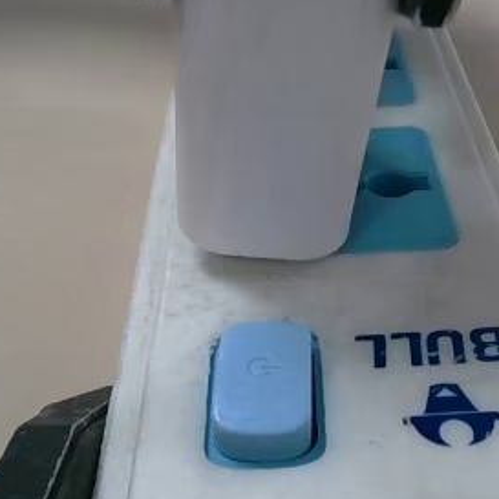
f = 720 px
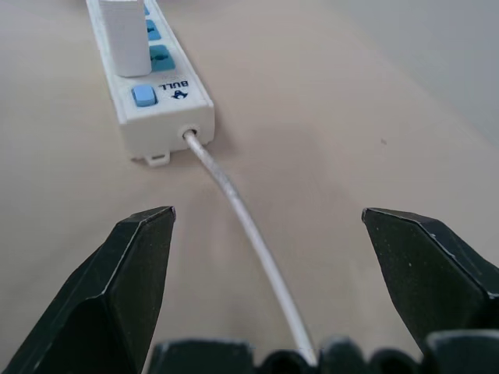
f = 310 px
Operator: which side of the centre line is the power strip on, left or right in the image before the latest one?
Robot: right
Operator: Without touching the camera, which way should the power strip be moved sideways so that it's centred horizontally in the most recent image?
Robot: right
